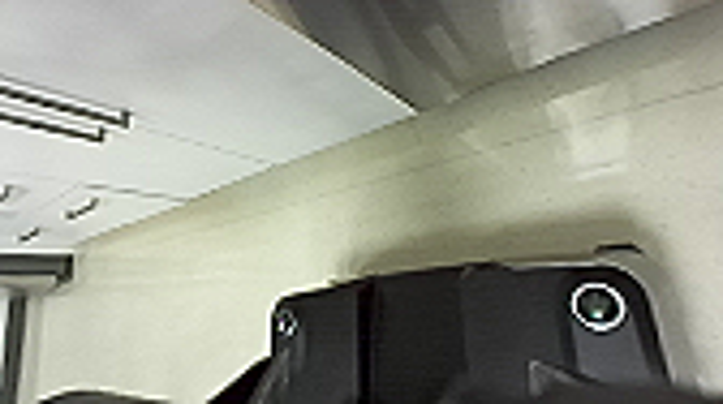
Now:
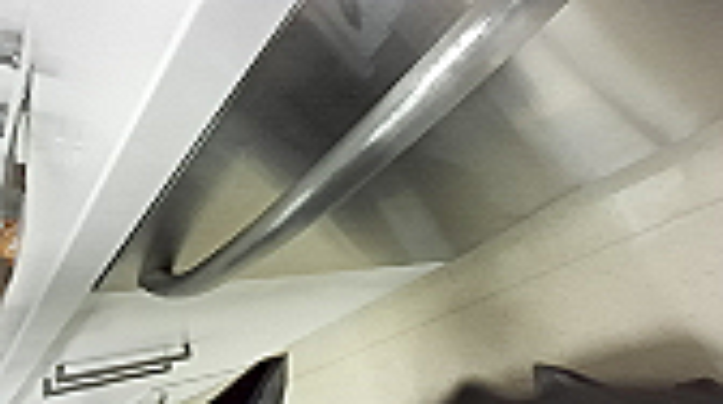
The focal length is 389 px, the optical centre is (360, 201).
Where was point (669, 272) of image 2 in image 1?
[631, 156]
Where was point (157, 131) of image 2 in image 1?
out of view
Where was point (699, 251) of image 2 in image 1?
[667, 139]
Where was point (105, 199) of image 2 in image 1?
out of view
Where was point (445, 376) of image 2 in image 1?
[383, 230]
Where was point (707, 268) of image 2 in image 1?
[669, 156]
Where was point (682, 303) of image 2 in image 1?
[632, 186]
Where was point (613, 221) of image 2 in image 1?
[596, 100]
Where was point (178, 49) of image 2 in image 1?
out of view
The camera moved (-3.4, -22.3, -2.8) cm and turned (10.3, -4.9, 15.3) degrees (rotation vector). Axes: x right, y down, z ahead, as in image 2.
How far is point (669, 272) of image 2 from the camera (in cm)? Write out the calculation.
Same point in image 1: (631, 156)
Lens distortion: small
Without the rotation = (631, 156) rotated by (-10.3, 4.9, -15.3) degrees = (663, 147)
Disparity in y = 147 − 272 = -125 px
Pixels from centre = 147 − 201 = -54 px
Depth = (focal length × move down − pixels from centre × move ahead) / disparity = (389 × (-22.3) − (-54) × (-2.8)) / (-125) = (-8674.7 − 151.2) / (-125) = -8825.9 / (-125) = 70.6 cm
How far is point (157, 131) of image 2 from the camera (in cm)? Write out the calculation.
Same point in image 1: out of view, so can't triangulate
Depth ≈ 20.7 cm
